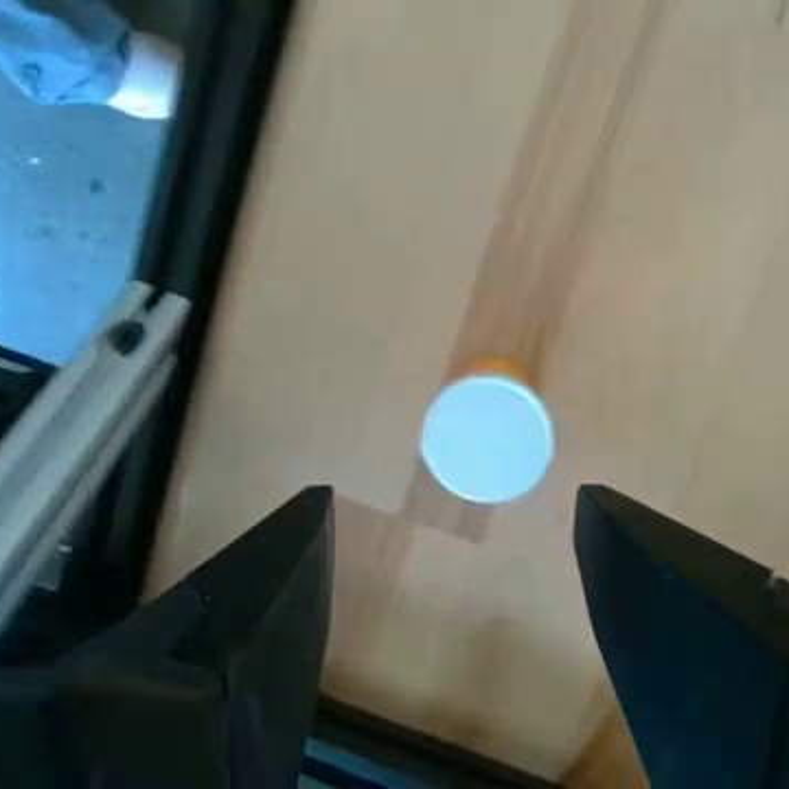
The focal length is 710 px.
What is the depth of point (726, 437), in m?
0.198
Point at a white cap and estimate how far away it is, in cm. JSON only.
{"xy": [485, 437], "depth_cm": 14.4}
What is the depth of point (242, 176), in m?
0.209
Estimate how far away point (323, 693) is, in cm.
23.3
